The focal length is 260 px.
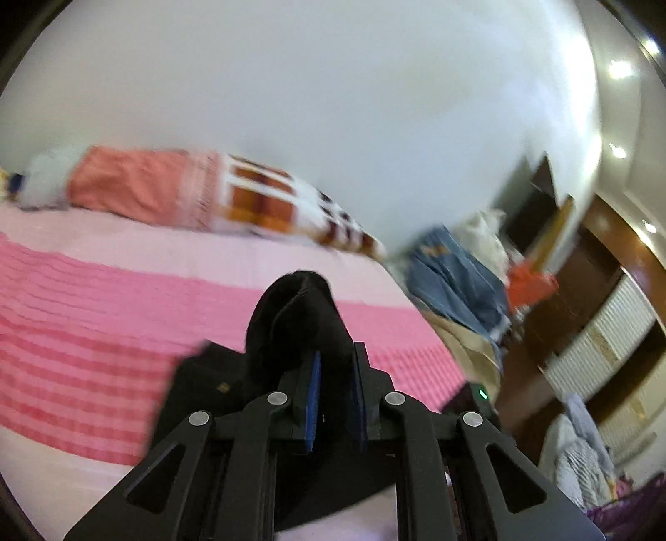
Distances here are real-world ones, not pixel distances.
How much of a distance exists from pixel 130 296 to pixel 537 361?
4.186 m

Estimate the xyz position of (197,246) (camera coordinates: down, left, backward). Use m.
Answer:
(-0.067, 0.262, -0.441)

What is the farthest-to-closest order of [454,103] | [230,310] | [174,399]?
[454,103] > [230,310] > [174,399]

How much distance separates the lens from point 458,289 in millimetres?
900

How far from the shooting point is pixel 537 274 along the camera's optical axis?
0.958 m

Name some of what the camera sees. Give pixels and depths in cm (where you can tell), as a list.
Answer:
- dark wooden wardrobe (583,266)
- bed (104,300)
- pillow (258,195): 51.1 cm

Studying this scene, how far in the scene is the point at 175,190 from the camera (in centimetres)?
40.7

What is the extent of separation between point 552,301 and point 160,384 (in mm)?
4246

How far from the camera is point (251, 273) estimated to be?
0.468 metres

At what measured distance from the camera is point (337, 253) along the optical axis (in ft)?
2.355

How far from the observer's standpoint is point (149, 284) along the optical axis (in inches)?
12.46

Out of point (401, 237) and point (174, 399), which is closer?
point (174, 399)

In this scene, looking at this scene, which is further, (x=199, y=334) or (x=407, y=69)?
(x=407, y=69)

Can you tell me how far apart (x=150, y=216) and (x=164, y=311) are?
22.5 cm

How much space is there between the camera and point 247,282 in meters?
0.447

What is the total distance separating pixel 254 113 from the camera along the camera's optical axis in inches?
19.08

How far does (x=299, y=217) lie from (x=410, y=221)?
53.8 centimetres

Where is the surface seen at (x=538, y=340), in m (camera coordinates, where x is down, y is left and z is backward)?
(0.865, -2.969, -2.748)
